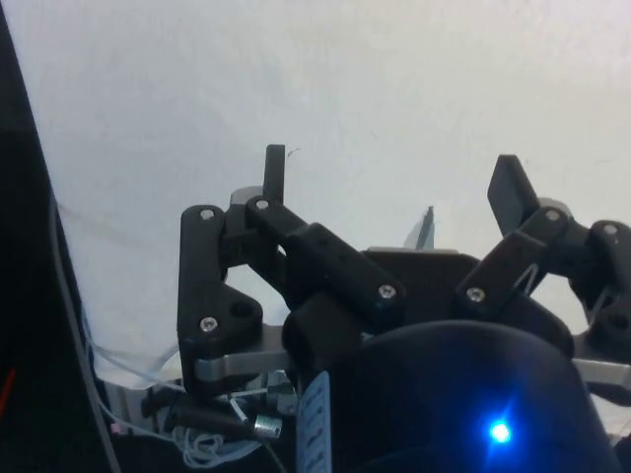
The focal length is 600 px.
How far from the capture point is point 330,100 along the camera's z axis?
54.0 centimetres

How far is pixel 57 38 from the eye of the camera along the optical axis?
500mm

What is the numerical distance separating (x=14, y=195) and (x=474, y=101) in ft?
2.96

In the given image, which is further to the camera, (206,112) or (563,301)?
(563,301)

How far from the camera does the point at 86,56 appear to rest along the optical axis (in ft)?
1.68

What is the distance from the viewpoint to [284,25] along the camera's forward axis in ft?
1.61

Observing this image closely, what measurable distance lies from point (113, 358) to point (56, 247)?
31.2cm

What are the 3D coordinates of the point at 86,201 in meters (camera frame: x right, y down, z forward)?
(-0.238, -0.047, 0.621)

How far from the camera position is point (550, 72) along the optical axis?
523 mm

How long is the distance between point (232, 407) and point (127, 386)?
14.7 cm

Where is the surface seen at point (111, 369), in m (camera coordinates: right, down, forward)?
(-0.279, 0.165, 0.819)

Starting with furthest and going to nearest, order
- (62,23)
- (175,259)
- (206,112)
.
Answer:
(175,259)
(206,112)
(62,23)

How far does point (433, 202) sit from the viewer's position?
62.4cm

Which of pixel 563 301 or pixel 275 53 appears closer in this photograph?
pixel 275 53

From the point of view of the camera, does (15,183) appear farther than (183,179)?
Yes

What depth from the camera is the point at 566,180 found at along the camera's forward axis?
0.60 m

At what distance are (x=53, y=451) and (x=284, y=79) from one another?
0.77 m

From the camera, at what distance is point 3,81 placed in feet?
3.10

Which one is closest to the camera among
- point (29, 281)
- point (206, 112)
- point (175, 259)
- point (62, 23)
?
point (62, 23)

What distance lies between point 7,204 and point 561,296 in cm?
95.6

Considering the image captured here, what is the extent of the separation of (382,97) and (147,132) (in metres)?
0.22

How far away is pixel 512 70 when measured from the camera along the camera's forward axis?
0.52m

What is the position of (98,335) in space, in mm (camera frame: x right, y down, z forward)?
(-282, 114, 775)
